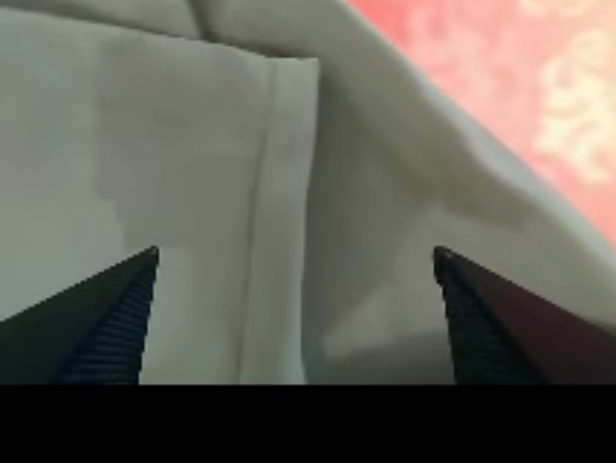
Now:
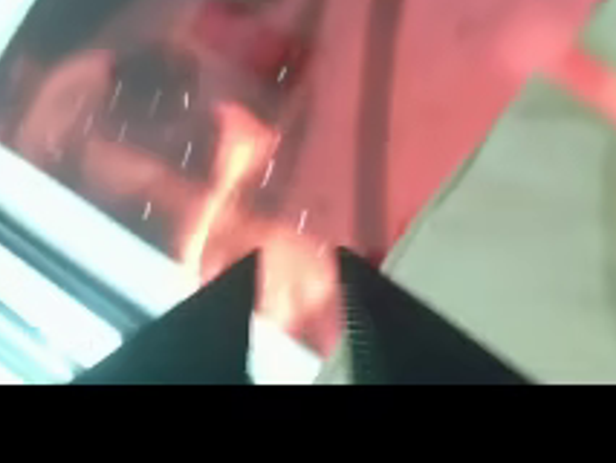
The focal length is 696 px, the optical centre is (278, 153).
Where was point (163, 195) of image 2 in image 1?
out of view
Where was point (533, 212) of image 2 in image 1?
out of view
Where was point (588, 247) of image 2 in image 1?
out of view
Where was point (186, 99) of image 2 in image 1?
out of view
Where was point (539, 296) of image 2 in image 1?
out of view
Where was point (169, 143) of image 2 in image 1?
out of view
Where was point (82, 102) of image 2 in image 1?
out of view
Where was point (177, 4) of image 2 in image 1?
out of view
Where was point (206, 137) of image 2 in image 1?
out of view
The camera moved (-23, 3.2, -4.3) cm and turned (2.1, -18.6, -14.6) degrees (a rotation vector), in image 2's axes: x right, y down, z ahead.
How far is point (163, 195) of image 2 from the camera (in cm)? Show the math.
Match in image 1: out of view, so can't triangulate
Depth by eye ≈ 36.8 cm
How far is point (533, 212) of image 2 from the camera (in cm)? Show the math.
Match in image 1: out of view, so can't triangulate
Depth by eye ≈ 31.2 cm
